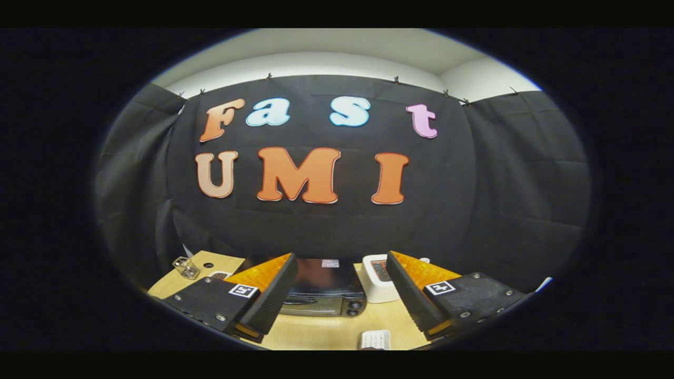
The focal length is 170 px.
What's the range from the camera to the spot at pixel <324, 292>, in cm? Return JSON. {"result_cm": 35.5}
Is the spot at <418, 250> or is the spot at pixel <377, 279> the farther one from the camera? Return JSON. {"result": "spot at <418, 250>"}
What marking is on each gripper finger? A black-and-white square fiducial marker
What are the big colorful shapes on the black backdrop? They are letters spelling "Fast UMI".
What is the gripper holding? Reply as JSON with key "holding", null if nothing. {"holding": null}
